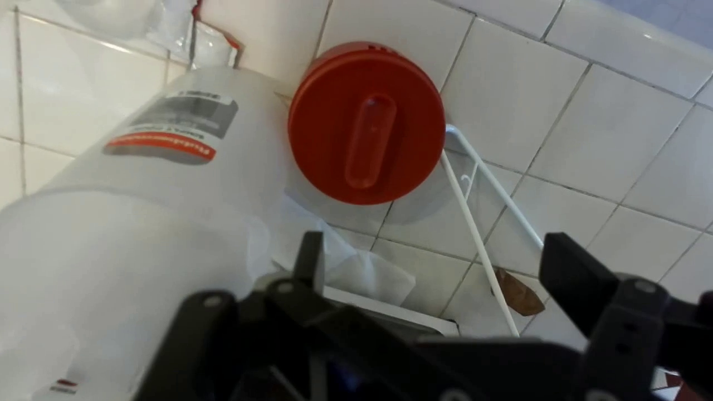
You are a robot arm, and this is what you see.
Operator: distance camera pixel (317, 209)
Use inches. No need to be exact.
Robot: 16
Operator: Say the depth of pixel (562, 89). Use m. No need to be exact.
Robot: 0.36
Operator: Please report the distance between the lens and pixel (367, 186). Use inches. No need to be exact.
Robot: 12
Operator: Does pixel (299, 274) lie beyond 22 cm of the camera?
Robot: no
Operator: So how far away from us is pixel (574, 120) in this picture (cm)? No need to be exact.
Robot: 37
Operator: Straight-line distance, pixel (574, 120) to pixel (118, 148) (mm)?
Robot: 360
